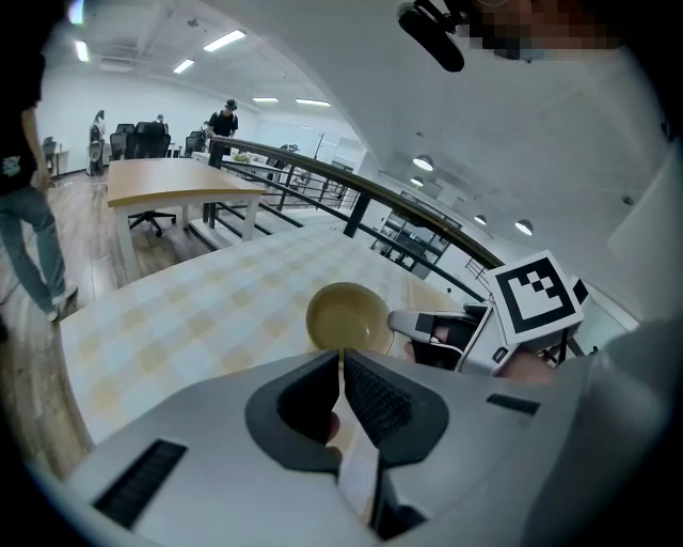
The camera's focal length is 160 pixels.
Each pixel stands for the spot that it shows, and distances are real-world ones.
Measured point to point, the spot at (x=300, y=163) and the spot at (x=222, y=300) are ninety-two centimetres apart.
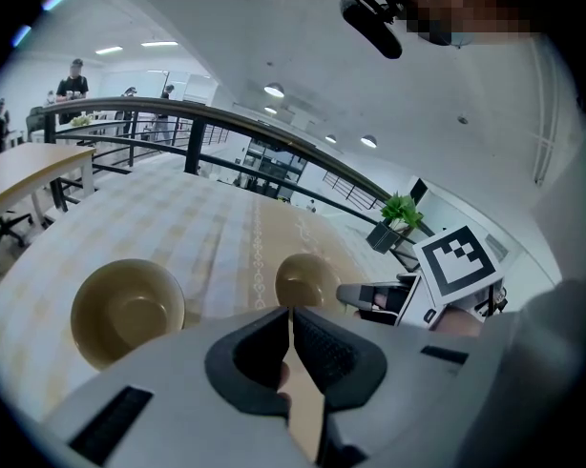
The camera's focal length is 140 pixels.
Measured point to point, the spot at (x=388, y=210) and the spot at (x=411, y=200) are ten centimetres apart.
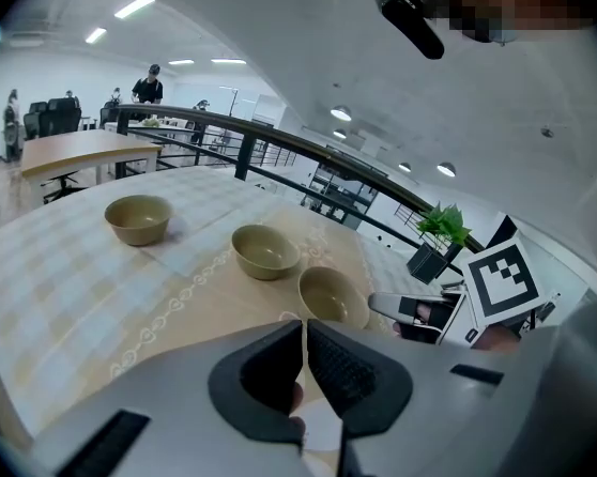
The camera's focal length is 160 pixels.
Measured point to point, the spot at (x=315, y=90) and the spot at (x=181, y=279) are five hundred forty-three centimetres apart.
